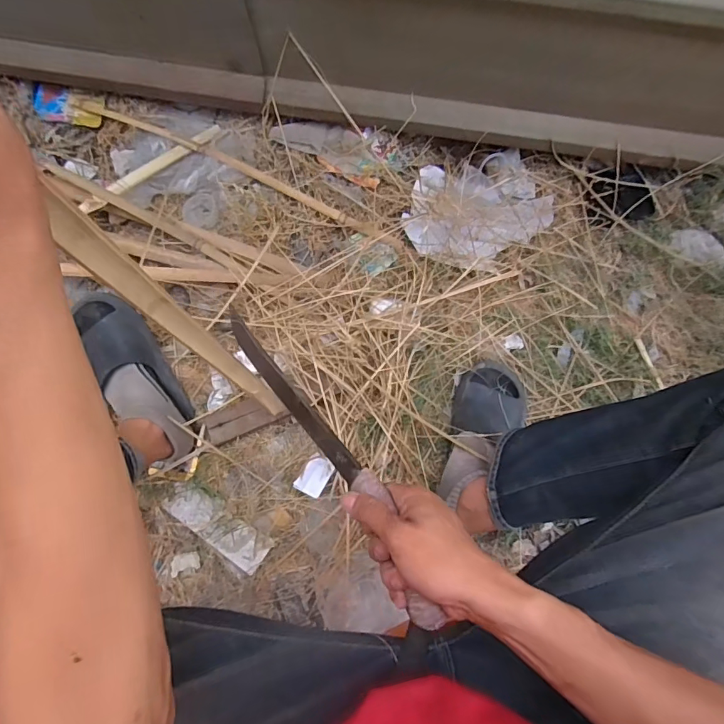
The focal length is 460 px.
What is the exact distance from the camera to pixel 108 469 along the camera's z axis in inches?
9.46

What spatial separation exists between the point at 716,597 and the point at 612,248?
0.682m

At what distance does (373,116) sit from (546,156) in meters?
0.359

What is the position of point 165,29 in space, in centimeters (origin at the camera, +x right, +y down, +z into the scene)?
(-35.0, -59.1, 80.9)

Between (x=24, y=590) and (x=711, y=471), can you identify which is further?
(x=711, y=471)

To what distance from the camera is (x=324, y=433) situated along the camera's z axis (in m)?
0.450

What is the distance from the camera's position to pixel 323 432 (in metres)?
0.451

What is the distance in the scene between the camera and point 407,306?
80.6 cm

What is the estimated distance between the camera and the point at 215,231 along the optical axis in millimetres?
882

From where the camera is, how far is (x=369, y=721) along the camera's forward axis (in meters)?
0.373

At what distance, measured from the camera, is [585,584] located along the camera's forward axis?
421 millimetres

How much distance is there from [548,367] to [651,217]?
0.377 m

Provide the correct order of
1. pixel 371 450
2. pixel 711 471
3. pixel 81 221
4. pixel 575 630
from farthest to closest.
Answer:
1. pixel 371 450
2. pixel 711 471
3. pixel 575 630
4. pixel 81 221

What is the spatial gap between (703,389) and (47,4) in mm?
1130

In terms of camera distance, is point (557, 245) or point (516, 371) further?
point (557, 245)

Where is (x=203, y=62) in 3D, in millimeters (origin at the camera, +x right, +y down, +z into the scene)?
(-295, -559, 851)

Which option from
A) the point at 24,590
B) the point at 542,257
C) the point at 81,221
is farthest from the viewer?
the point at 542,257

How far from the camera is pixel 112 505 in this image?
241 millimetres

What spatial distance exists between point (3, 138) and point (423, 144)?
2.893 feet

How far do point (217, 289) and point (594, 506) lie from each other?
2.281 feet

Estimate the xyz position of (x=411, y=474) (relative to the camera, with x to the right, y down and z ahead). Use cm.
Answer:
(8.1, 18.5, 75.0)

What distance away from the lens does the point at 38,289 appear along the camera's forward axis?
21.3cm
